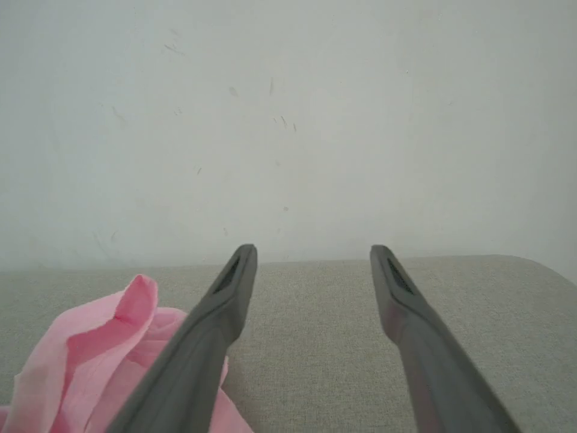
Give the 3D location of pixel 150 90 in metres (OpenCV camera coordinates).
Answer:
(-0.225, -0.205, 0.498)

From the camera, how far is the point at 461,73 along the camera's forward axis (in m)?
0.453

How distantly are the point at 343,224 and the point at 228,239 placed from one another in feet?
0.776

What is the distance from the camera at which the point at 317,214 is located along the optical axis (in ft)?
1.914

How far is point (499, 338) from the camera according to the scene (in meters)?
0.296

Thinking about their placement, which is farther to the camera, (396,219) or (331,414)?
(396,219)

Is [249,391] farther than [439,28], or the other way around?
[439,28]

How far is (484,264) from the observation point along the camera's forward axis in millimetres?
441

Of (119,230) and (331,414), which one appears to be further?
(119,230)

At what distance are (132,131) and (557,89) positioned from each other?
732mm

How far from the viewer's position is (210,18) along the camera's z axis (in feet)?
1.466

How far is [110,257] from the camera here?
65.3 cm

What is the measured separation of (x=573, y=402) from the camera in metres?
0.227

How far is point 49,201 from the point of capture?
600 millimetres

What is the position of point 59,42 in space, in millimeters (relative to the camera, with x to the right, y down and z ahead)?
(-357, -272, 475)

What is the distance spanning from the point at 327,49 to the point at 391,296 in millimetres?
468

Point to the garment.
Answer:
(107, 348)

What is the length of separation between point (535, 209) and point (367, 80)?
0.435 m
